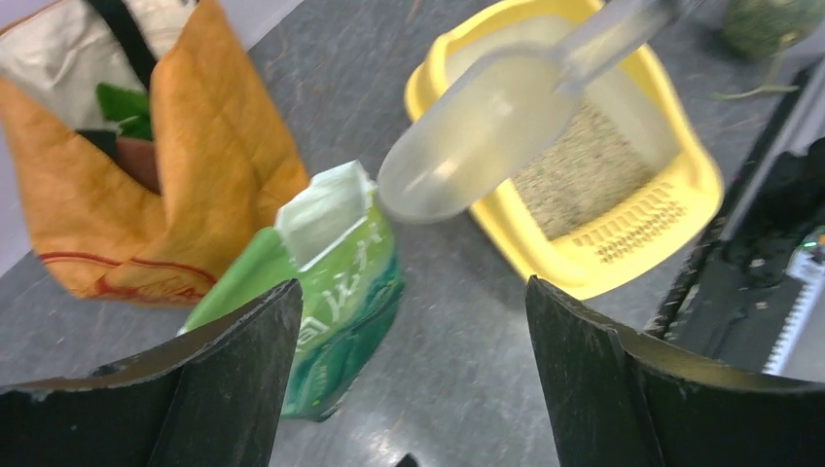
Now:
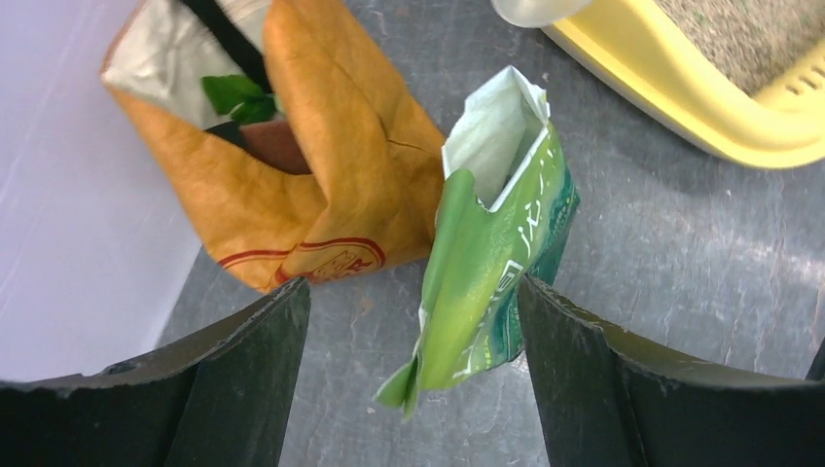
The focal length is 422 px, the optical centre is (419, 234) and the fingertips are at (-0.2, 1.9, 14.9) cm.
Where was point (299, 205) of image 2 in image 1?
[150, 224]
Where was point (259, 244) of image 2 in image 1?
[92, 249]
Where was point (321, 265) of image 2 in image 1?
[148, 283]
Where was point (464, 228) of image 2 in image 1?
[262, 278]
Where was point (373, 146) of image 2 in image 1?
[236, 191]
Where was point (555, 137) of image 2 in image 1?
[384, 226]
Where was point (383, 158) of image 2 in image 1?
[244, 204]
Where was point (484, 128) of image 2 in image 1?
[327, 203]
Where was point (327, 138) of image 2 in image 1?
[186, 172]
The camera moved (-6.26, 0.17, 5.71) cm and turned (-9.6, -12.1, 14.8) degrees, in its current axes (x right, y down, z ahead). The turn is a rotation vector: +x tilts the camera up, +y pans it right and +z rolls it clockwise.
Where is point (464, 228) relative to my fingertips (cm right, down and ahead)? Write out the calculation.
Match in image 1: (262, 278)
Lens distortion: small
Without the rotation = (262, 278) rotated by (9.6, 12.1, -14.8) degrees = (364, 232)
Disparity in x = 364 − 464 = -100 px
Pixels from centre = 364 − 419 = -55 px
Depth = (focal length × move right − pixels from centre × move ahead) ÷ disparity = (422 × (-6.26) − (-55) × 5.71) ÷ (-100) = (-2641.72 − (-314.05)) ÷ (-100) = -2327.67 ÷ (-100) = 23.3 cm
Right of the camera = (x − centre x) × depth ÷ focal length = (464 − 419) × 23.3 ÷ 422 = 2.5 cm
Down from the camera = (y − centre y) × depth ÷ focal length = (228 − 234) × 23.3 ÷ 422 = -0.3 cm
Offset = (right, down, depth) − fingertips = (2.5, -0.3, 23.3) − (-0.2, 1.9, 14.9) = (2.7, -2.2, 8.4) cm
Between the fingers? no
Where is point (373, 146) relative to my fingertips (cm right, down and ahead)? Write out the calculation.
Match in image 1: (236, 191)
Lens distortion: small
Without the rotation = (236, 191) rotated by (9.6, 12.1, -14.8) degrees = (317, 159)
Disparity in x = 317 − 373 = -56 px
Pixels from centre = 317 − 419 = -102 px
Depth = (focal length × move right − pixels from centre × move ahead) ÷ disparity = (422 × (-6.26) − (-102) × 5.71) ÷ (-56) = (-2641.72 − (-582.42)) ÷ (-56) = -2059.3 ÷ (-56) = 36.8 cm
Right of the camera = (x − centre x) × depth ÷ focal length = (373 − 419) × 36.8 ÷ 422 = -4.0 cm
Down from the camera = (y − centre y) × depth ÷ focal length = (146 − 234) × 36.8 ÷ 422 = -7.7 cm
Offset = (right, down, depth) − fingertips = (-4.0, -7.7, 36.8) − (-0.2, 1.9, 14.9) = (-3.8, -9.6, 21.9) cm
Between the fingers? no
